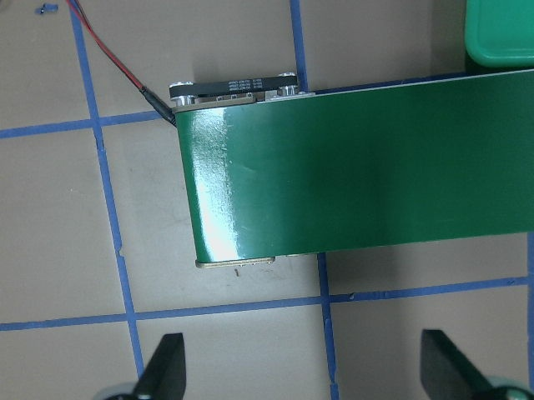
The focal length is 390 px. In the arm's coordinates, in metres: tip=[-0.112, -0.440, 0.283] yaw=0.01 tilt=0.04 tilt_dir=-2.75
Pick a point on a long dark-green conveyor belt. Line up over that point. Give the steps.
Long dark-green conveyor belt: at (421, 162)
Going straight down, the gripper lands at: (292, 231)
Error right in the picture ≈ 0.122 m
Error up in the picture ≈ 0.065 m
Picture right, in the arm's axes = (cos(yaw), sin(yaw)) = (cos(0.01), sin(0.01)) = (1.000, 0.010)
Picture up, in the arm's axes = (-sin(yaw), cos(yaw)) = (-0.010, 1.000)
Move = error right × picture right + error up × picture up = 0.122 × (1.000, 0.010) + 0.065 × (-0.010, 1.000) = (0.121, 0.066) m
New position = tip + move = (-0.112, -0.440) + (0.121, 0.066) = (0.009, -0.374) m
Length of the move = √(0.121² + 0.066²) = 0.138 m
Lined up before moving (within 0.02 m)? 0.138 ≥ 0.02, so no
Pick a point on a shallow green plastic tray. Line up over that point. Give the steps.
Shallow green plastic tray: at (499, 25)
Going straight down, the gripper lands at: (292, 231)
Error right in the picture ≈ 0.220 m
Error up in the picture ≈ 0.203 m
Picture right, in the arm's axes = (cos(yaw), sin(yaw)) = (cos(0.01), sin(0.01)) = (1.000, 0.010)
Picture up, in the arm's axes = (-sin(yaw), cos(yaw)) = (-0.010, 1.000)
Move = error right × picture right + error up × picture up = 0.220 × (1.000, 0.010) + 0.203 × (-0.010, 1.000) = (0.218, 0.205) m
New position = tip + move = (-0.112, -0.440) + (0.218, 0.205) = (0.106, -0.235) m
Length of the move = √(0.218² + 0.205²) = 0.299 m
Lined up before moving (within 0.02 m)? 0.299 ≥ 0.02, so no
